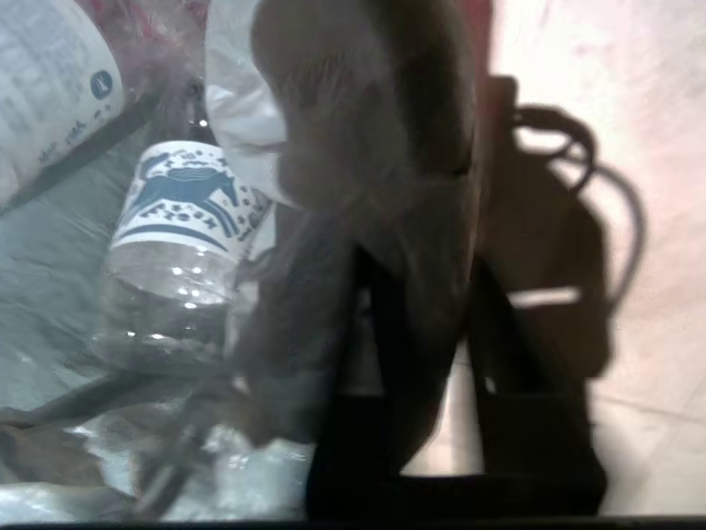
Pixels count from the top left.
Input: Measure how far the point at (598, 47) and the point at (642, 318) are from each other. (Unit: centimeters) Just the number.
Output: 21.8
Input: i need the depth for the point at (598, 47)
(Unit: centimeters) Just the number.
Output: 29.4
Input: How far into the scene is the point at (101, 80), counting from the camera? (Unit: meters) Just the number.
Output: 0.173
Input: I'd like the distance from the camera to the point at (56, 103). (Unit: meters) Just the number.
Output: 0.163
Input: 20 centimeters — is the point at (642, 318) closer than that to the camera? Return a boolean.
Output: False
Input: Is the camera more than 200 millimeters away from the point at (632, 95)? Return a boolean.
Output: True
